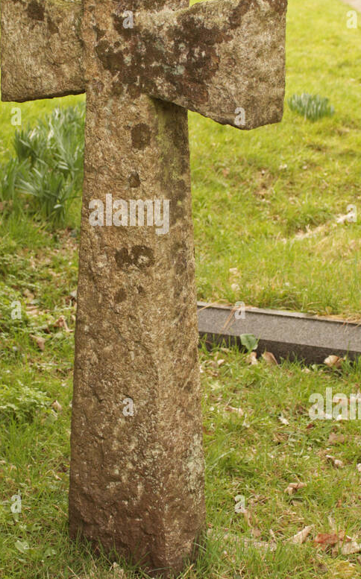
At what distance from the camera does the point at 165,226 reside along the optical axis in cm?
265

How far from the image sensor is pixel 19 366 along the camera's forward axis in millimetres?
4185

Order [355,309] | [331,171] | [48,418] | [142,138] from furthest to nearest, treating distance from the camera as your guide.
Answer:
[331,171] → [355,309] → [48,418] → [142,138]

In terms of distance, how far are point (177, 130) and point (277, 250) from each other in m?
2.67

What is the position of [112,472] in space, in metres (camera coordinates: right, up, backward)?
(-0.21, -0.55, -2.84)

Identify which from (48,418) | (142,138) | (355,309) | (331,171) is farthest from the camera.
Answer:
(331,171)

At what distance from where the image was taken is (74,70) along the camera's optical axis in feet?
8.94

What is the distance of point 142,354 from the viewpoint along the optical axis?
2.70m

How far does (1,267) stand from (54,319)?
61cm

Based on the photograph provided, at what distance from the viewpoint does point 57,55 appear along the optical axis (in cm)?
274

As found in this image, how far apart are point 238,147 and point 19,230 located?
2.18m

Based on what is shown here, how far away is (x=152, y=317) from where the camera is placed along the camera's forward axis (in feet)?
8.78

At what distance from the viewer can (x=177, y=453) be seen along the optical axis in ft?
9.23

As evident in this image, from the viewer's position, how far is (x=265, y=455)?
3.56 meters

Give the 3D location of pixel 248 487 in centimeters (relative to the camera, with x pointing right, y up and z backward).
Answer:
(24, -71, -339)

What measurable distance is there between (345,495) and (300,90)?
540 centimetres

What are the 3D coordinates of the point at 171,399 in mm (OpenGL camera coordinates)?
(-26, -323, -2764)

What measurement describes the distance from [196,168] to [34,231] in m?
1.54

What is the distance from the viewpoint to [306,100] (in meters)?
7.43

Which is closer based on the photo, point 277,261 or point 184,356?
point 184,356

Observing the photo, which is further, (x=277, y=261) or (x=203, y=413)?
(x=277, y=261)

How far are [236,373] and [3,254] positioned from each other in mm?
1680
